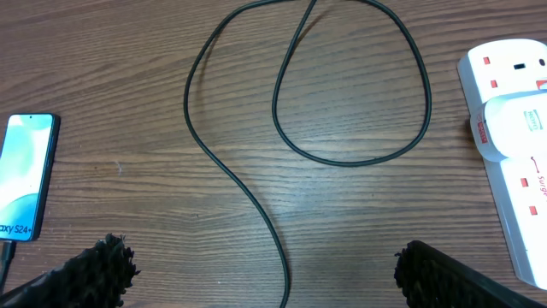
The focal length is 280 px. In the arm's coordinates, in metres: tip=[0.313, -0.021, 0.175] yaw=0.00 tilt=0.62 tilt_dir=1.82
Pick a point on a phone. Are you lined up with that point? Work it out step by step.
Phone: pixel (29, 145)
Going straight down, the gripper lands at: (304, 219)
Error right in the image ≈ -0.344 m
Error up in the image ≈ 0.083 m
Image right, in the arm's axes = (cos(yaw), sin(yaw)) = (cos(0.00), sin(0.00)) = (1.000, 0.000)
Image up, in the arm's axes = (-sin(yaw), cos(yaw)) = (0.000, 1.000)
Move = error right · image right + error up · image up = -0.344 · (1.000, 0.000) + 0.083 · (0.000, 1.000) = (-0.344, 0.083) m
Target = tip + move = (0.313, -0.021) + (-0.344, 0.083) = (-0.031, 0.062) m
Length of the move = √((-0.344)² + 0.083²) = 0.354 m
Lined up (within 0.02 m)? 0.354 ≥ 0.02, so no
